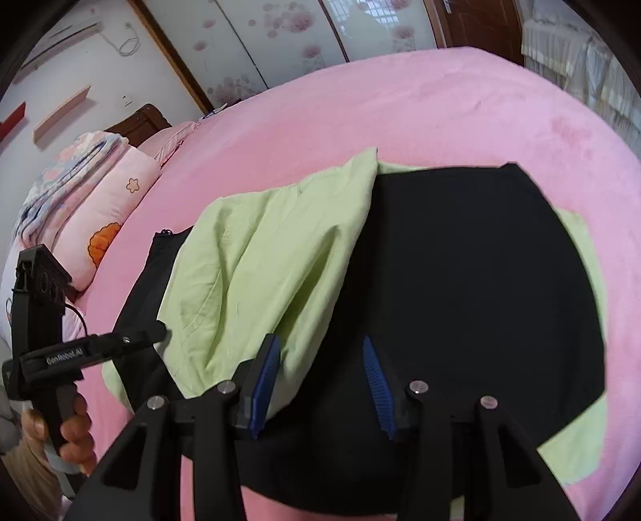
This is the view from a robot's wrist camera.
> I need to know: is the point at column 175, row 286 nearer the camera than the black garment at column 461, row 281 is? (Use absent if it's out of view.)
No.
